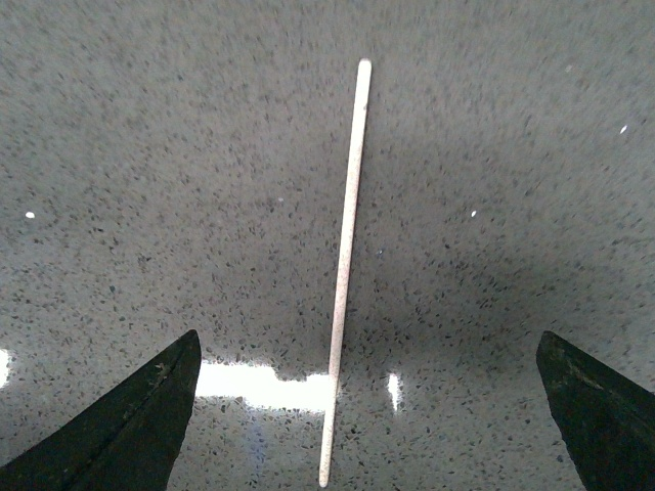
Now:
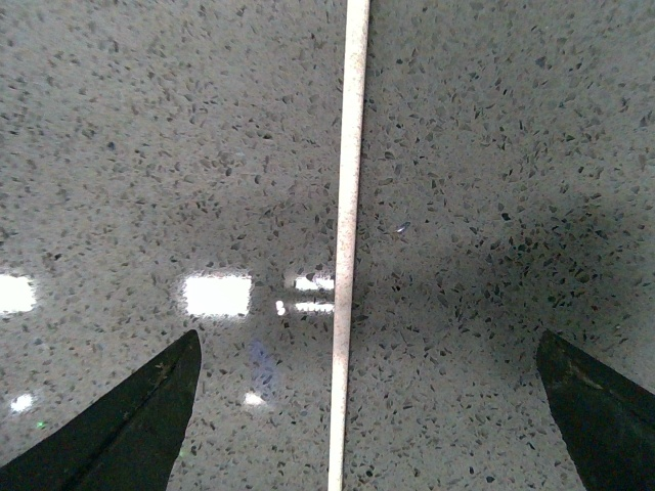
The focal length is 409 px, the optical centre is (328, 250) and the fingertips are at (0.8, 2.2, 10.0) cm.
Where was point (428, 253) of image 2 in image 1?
[397, 268]
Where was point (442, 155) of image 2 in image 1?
[407, 206]
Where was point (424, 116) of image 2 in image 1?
[396, 183]
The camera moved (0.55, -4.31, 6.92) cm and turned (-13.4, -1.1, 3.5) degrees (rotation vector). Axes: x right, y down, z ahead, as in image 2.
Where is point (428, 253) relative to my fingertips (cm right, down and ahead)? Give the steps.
Match in image 1: (397, 268)
Lens distortion: small
Corrected for the turn = (397, 268) rotated by (13.4, 1.1, -3.5) degrees = (405, 167)
Disparity in y = 167 - 253 = -86 px
Pixels from centre = 167 - 250 = -83 px
Depth = (focal length * move down - pixels from centre * move ahead) / disparity = (409 * (-4.31) - (-83) * 6.92) / (-86) = (-1762.79 - (-574.36)) / (-86) = -1188.43 / (-86) = 13.8 cm
Right of the camera = (x - centre x) * depth / focal length = (428 - 328) * 13.8 / 409 = 3.4 cm
Down from the camera = (y - centre y) * depth / focal length = (253 - 250) * 13.8 / 409 = 0.1 cm
From the fingertips = (right, down, depth) - fingertips = (3.4, 0.1, 13.8) - (0.8, 2.2, 10.0) = (2.6, -2.1, 3.8) cm
Is that point where the fingertips would close? no
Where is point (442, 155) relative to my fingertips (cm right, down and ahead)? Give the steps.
Match in image 1: (407, 206)
Lens distortion: small
Corrected for the turn = (407, 206) rotated by (13.4, 1.1, -3.5) degrees = (414, 99)
Disparity in y = 99 - 155 = -56 px
Pixels from centre = 99 - 250 = -151 px
Depth = (focal length * move down - pixels from centre * move ahead) / disparity = (409 * (-4.31) - (-151) * 6.92) / (-56) = (-1762.79 - (-1044.92)) / (-56) = -717.87 / (-56) = 12.8 cm
Right of the camera = (x - centre x) * depth / focal length = (442 - 328) * 12.8 / 409 = 3.6 cm
Down from the camera = (y - centre y) * depth / focal length = (155 - 250) * 12.8 / 409 = -3.0 cm
From the fingertips = (right, down, depth) - fingertips = (3.6, -3.0, 12.8) - (0.8, 2.2, 10.0) = (2.8, -5.2, 2.8) cm
Is that point where the fingertips would close? no
